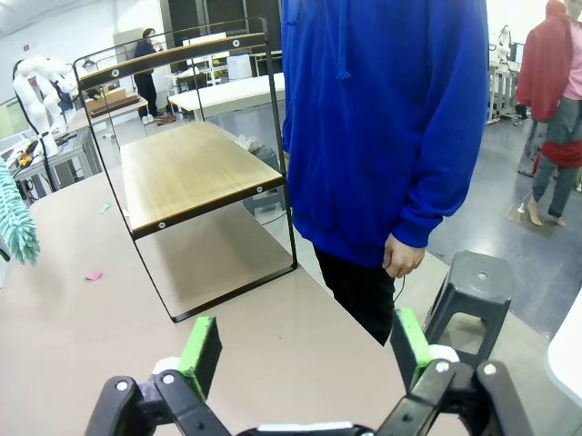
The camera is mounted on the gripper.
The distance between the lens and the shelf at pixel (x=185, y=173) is 47 cm.
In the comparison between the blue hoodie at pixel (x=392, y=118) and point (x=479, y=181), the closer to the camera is the blue hoodie at pixel (x=392, y=118).
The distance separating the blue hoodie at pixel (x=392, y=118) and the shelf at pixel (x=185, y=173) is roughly 35 cm.
